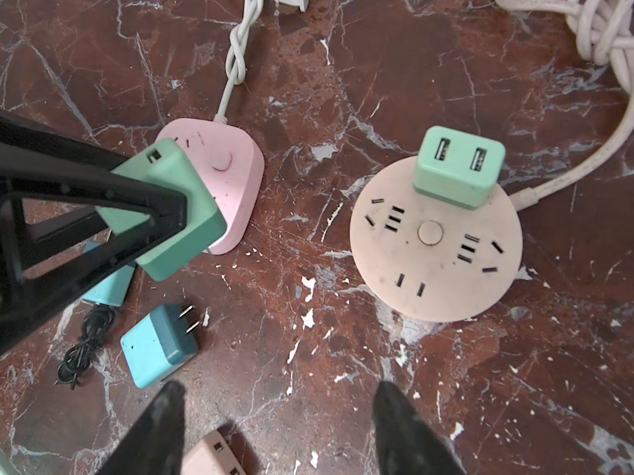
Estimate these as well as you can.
Prompt: If the pink square socket at pixel 225,156 and the green plug at pixel 161,165 were towed in a line straight toward the camera, would the pink square socket at pixel 225,156 be in front?
Response: No

Prompt: Exchanging the green plug at pixel 161,165 with the mint-green USB charger plug at pixel 460,158, does the green plug at pixel 161,165 travel toward the image's right or left side?
Response: Right

Prompt: To have a horizontal scan of the image reach the round socket block at pixel 439,281 before the green plug at pixel 161,165, should it begin at the left or right edge?
Response: Right

Prompt: After a 180-degree roll of the camera about its lens axis, is the pink square socket at pixel 225,156 pictured to the right or left of the mint-green USB charger plug at pixel 460,158?
Response: Right

Prompt: From the camera's view, the round socket block at pixel 439,281 is not on which side of the pink square socket at pixel 225,156: left or right?
Response: Left

Prompt: Which statement about distance from the camera is false: the pink square socket at pixel 225,156 is nearer or the mint-green USB charger plug at pixel 460,158 is nearer?
Response: The pink square socket is nearer

